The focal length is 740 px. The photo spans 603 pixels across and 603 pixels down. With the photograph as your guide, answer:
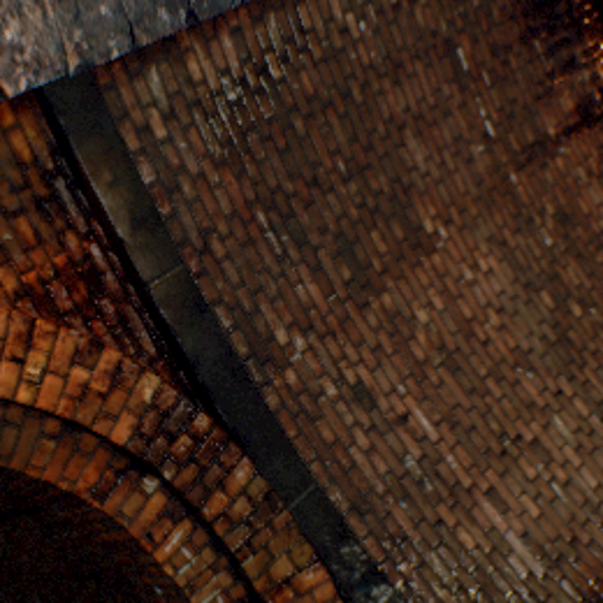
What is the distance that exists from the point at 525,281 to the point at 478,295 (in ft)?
1.63

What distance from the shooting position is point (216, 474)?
3680 mm

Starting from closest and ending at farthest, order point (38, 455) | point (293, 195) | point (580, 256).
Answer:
point (38, 455) → point (293, 195) → point (580, 256)

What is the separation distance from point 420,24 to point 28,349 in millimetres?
3576

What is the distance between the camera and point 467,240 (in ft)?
17.6

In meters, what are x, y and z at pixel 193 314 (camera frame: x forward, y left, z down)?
(3.83, 0.57, 0.08)

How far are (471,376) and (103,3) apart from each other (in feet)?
10.3

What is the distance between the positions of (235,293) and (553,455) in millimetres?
2496

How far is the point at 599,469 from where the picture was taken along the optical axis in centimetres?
524

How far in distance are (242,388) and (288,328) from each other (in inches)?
21.8

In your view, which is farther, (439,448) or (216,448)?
(439,448)

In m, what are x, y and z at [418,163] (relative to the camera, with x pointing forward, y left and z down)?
(5.21, -0.75, -0.89)

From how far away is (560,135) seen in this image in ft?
20.5

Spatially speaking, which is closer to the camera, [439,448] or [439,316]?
[439,448]

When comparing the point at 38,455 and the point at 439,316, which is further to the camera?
the point at 439,316

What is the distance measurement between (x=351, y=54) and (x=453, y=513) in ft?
9.56

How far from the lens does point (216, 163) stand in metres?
4.17

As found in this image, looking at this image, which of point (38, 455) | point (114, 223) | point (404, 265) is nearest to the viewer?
point (38, 455)

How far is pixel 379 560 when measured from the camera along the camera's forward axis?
13.7 feet

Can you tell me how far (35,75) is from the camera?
329 cm

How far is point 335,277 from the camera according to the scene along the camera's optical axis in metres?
4.60

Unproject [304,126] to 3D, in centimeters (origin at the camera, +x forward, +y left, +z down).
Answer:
(462, 0, -102)

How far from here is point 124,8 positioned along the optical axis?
142 inches
